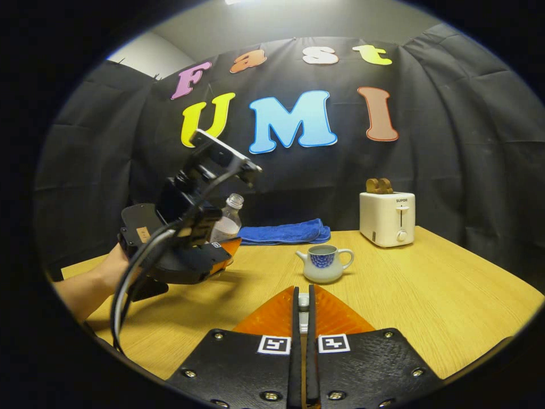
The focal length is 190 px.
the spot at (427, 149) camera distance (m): 0.52
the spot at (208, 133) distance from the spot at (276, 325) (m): 0.85
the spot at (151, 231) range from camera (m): 0.86
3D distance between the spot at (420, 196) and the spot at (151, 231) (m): 1.34
